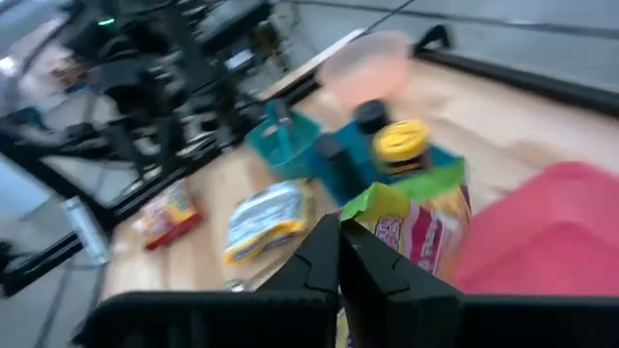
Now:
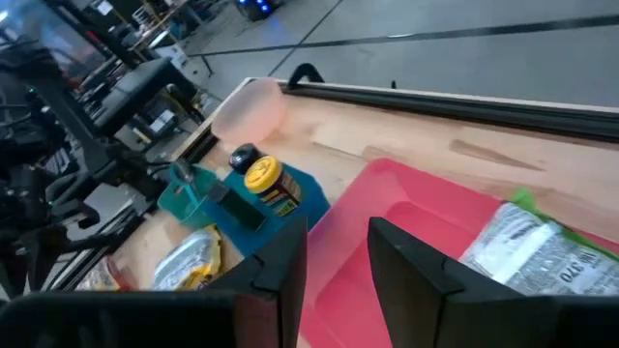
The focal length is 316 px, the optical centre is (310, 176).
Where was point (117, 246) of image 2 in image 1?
[192, 172]
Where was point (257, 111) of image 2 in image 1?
[370, 67]
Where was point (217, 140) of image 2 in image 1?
[315, 89]
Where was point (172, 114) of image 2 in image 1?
[251, 54]
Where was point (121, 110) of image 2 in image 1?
[217, 36]
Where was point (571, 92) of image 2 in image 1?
out of view
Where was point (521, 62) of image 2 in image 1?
out of view
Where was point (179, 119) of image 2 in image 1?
[256, 61]
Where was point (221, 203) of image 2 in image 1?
[332, 160]
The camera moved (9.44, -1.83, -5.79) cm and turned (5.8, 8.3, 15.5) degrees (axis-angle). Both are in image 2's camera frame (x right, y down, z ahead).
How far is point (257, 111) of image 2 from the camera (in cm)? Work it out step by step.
In image 1: (370, 67)
Lens distortion: small
With the camera's turn undone = (370, 67) rotated by (-5.8, -8.3, -15.5) degrees = (297, 97)
Parallax in x = 297 - 257 = 40 px
Pixels from centre = 297 - 310 = -13 px
Depth = (focal length * move right - pixels from centre * move ahead) / parallax = (316 * 9.44 - (-13) * (-5.79)) / 40 = (2983.04 - 75.27) / 40 = 2907.77 / 40 = 72.7 cm
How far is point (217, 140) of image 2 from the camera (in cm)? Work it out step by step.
In image 1: (315, 89)
Lens distortion: small
With the camera's turn undone = (315, 89) rotated by (-5.8, -8.3, -15.5) degrees = (251, 129)
Parallax in x = 251 - 217 = 34 px
Pixels from centre = 251 - 310 = -59 px
Depth = (focal length * move right - pixels from centre * move ahead) / parallax = (316 * 9.44 - (-59) * (-5.79)) / 34 = (2983.04 - 341.61) / 34 = 2641.43 / 34 = 77.7 cm
